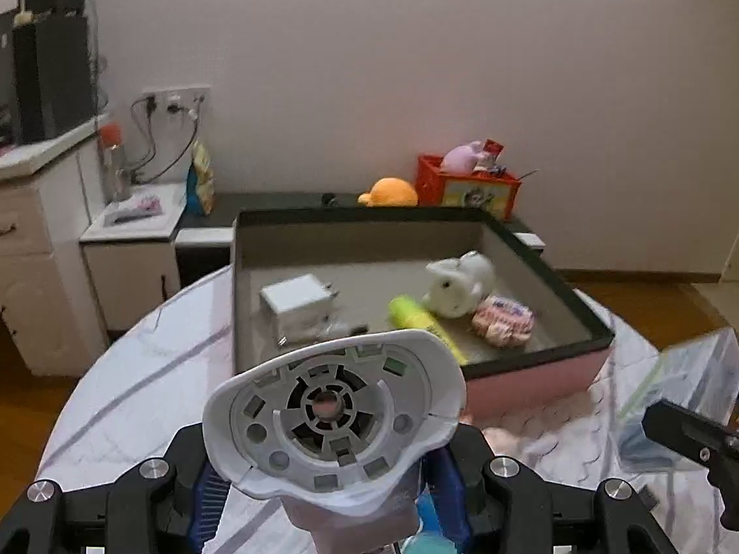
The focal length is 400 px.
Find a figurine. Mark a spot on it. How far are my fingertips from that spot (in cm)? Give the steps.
Where the fingertips would meet: at (323, 391), depth ≈ 13.1 cm
Figurine: at (463, 279), depth ≈ 31.7 cm
Ahead = object depth - fingertip depth = 31.7 - 13.1 = 18.6 cm
Right of the fingertips ≈ 11.4 cm
Down from the fingertips ≈ -4.1 cm
Distance = √(ahead² + right² + down²) = √(18.6² + 11.4² + (-4.1)²) = 22.2 cm
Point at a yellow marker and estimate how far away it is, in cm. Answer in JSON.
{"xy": [405, 312], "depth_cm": 32.6}
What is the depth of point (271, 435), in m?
0.085
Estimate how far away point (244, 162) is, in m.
1.333
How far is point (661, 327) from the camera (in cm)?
149.4
